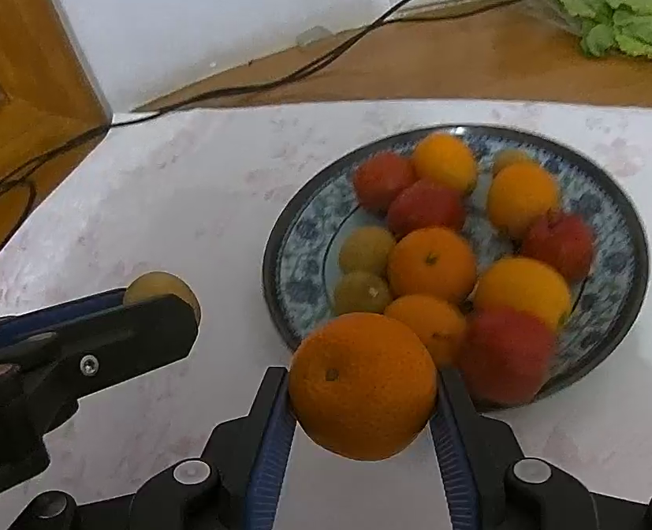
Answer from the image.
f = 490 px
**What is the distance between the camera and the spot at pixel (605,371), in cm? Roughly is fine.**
About 17 cm from the camera.

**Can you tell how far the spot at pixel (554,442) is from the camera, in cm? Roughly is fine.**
Looks like 15 cm.

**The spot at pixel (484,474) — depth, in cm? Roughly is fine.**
Roughly 8 cm from the viewpoint.

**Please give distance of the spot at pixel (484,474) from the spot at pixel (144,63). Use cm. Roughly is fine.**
It's about 50 cm.

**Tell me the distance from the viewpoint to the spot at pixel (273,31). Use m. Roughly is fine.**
Close to 0.47 m.

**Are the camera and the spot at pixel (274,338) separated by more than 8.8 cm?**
yes

